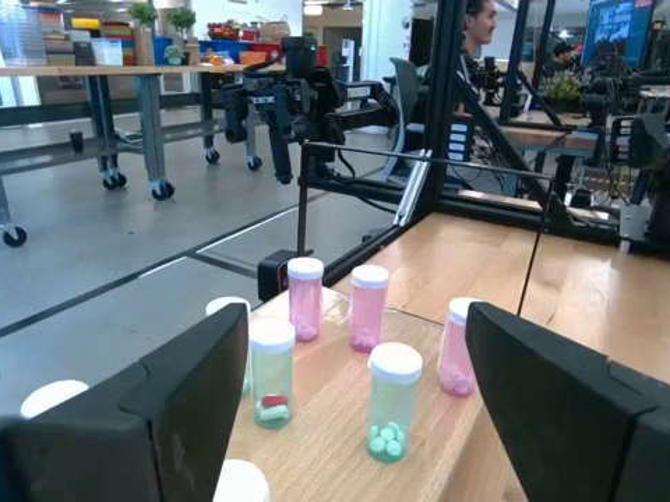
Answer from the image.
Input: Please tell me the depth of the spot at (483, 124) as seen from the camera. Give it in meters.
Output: 0.744 meters
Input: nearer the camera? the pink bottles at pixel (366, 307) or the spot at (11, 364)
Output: the pink bottles at pixel (366, 307)
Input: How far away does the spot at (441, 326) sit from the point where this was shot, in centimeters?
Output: 37.8 centimeters
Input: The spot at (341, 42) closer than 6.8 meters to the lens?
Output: yes
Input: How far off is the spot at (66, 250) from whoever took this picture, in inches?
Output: 95.5 inches
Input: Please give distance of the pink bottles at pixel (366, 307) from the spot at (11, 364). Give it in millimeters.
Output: 1697 millimeters
